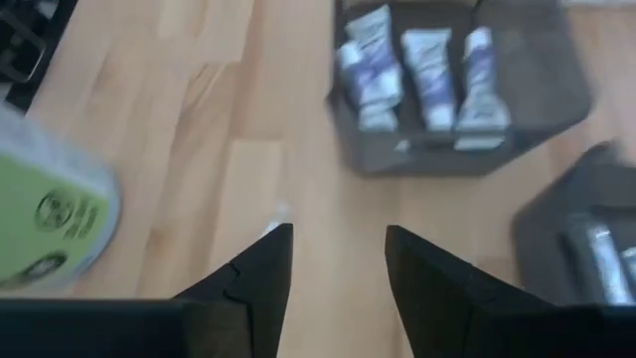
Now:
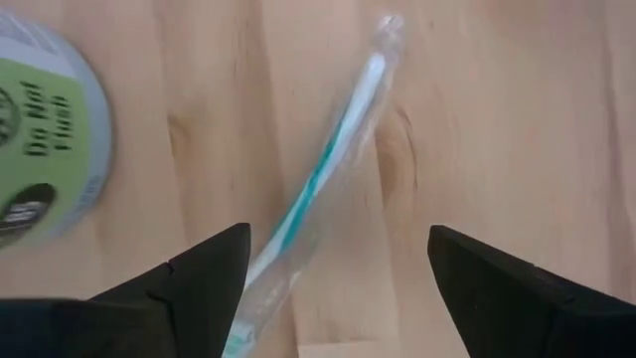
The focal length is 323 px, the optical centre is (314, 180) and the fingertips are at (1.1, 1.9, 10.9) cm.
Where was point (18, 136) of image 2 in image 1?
[64, 225]
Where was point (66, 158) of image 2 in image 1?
[80, 242]
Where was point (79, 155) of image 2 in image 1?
[88, 242]
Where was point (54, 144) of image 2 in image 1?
[78, 233]
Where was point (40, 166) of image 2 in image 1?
[66, 243]
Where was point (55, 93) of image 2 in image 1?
[92, 207]
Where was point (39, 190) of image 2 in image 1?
[58, 256]
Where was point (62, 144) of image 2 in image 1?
[82, 234]
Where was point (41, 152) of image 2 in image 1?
[70, 236]
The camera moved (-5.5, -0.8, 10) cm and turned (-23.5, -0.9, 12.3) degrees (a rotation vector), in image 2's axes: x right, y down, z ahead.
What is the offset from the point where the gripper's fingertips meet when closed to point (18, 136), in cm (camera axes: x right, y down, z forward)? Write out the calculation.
Match in image 1: (64, 225)
Lens distortion: small
Without the rotation = (64, 225) rotated by (23.5, 0.9, -12.3) degrees = (74, 144)
Shift in x = 74 - 18 = 56 px
Pixels from centre = 74 - 314 = -240 px
Depth = (focal length * move right - pixels from centre * move ahead) / shift = (323 * (-5.5) - (-240) * 10) / 56 = (-1776.5 - (-2400)) / 56 = 623.5 / 56 = 11.1 cm
Right of the camera = (x - centre x) * depth / focal length = (18 - 314) * 11.1 / 323 = -10.2 cm
Down from the camera = (y - centre y) * depth / focal length = (136 - 180) * 11.1 / 323 = -1.5 cm
Offset = (right, down, depth) - fingertips = (-10.2, -1.5, 11.1) - (1.1, 1.9, 10.9) = (-11.3, -3.4, 0.2) cm
Between the fingers? no
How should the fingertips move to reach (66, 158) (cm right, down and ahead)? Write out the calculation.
Match in image 1: (80, 242)
Lens distortion: small
Without the rotation = (80, 242) rotated by (23.5, 0.9, -12.3) degrees = (97, 156)
Shift in x = 97 - 66 = 31 px
Pixels from centre = 97 - 314 = -217 px
Depth = (focal length * move right - pixels from centre * move ahead) / shift = (323 * (-5.5) - (-217) * 10) / 31 = (-1776.5 - (-2170)) / 31 = 393.5 / 31 = 12.7 cm
Right of the camera = (x - centre x) * depth / focal length = (66 - 314) * 12.7 / 323 = -9.8 cm
Down from the camera = (y - centre y) * depth / focal length = (158 - 180) * 12.7 / 323 = -0.9 cm
Offset = (right, down, depth) - fingertips = (-9.8, -0.9, 12.7) - (1.1, 1.9, 10.9) = (-10.9, -2.8, 1.8) cm
Between the fingers? no
